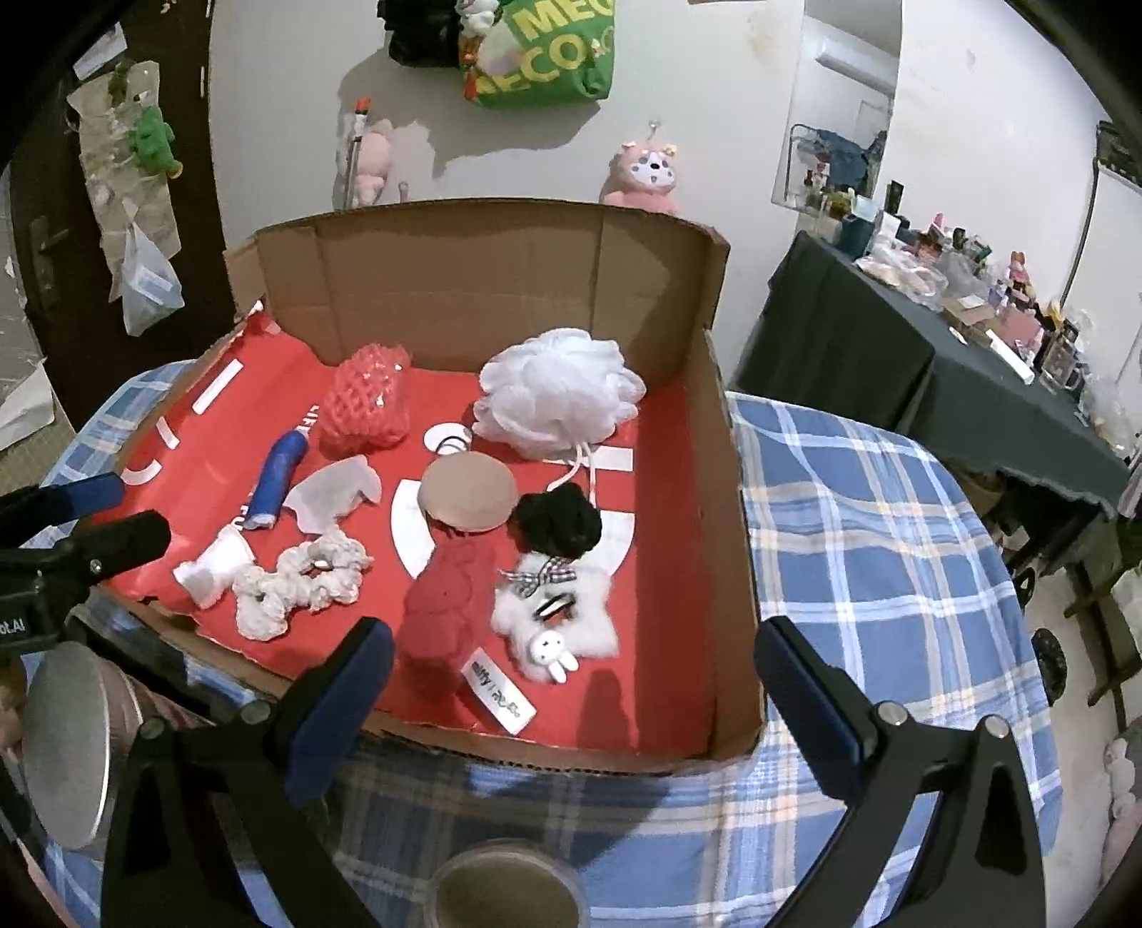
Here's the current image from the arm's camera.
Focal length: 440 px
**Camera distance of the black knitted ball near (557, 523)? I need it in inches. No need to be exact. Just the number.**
8

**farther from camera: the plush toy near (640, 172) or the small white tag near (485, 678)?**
plush toy

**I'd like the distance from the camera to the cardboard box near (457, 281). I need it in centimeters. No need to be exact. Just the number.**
27

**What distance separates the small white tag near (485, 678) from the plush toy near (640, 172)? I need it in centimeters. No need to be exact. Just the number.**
105

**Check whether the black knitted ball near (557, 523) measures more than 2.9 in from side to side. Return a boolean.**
False

